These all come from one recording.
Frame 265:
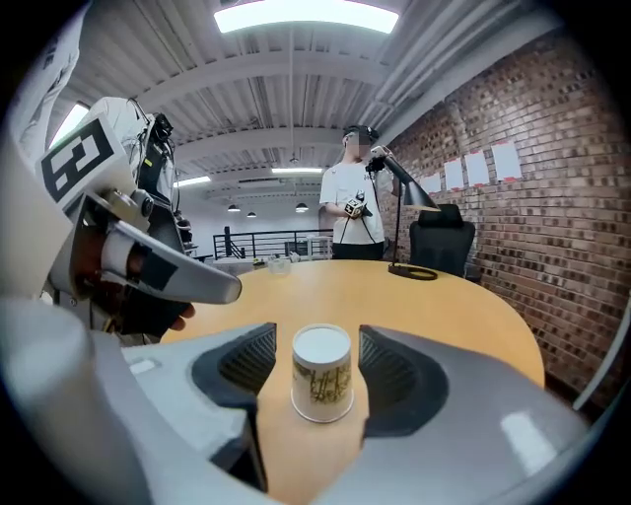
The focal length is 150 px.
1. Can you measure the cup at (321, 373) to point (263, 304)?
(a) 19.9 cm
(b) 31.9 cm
b
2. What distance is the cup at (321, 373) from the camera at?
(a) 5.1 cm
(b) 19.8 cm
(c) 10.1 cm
c
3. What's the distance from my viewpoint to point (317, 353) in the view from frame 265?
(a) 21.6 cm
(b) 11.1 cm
b
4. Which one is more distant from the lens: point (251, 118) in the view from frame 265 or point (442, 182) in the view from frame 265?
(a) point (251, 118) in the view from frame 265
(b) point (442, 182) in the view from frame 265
a
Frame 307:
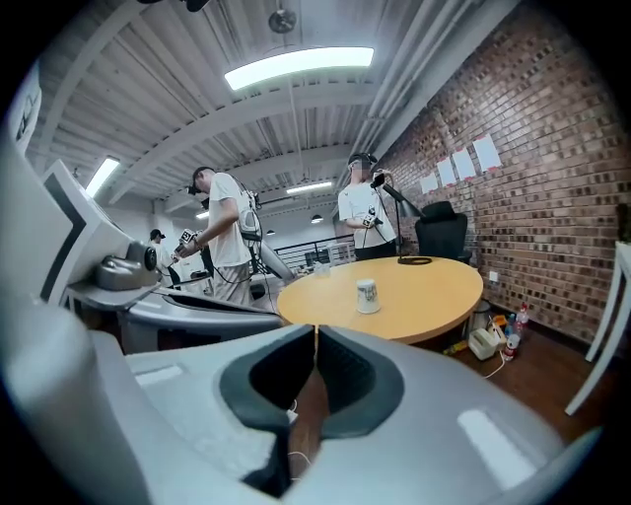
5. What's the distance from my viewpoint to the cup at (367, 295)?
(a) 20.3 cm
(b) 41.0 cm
b
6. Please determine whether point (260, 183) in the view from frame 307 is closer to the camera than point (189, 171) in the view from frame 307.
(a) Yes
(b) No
b
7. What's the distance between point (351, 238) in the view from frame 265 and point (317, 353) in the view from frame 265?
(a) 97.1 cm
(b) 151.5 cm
a
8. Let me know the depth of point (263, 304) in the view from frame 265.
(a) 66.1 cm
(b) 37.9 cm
b
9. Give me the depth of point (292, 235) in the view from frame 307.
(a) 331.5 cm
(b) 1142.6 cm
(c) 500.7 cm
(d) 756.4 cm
c
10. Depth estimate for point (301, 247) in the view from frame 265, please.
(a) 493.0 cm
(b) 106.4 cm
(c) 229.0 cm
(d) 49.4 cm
a
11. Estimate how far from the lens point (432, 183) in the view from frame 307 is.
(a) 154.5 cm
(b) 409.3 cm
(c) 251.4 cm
a
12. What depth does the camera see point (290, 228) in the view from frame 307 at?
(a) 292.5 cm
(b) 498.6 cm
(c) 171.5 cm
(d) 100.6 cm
b
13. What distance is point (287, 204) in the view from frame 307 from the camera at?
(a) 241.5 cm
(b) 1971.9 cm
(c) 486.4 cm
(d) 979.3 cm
c
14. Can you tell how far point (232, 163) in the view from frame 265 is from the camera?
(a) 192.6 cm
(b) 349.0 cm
b
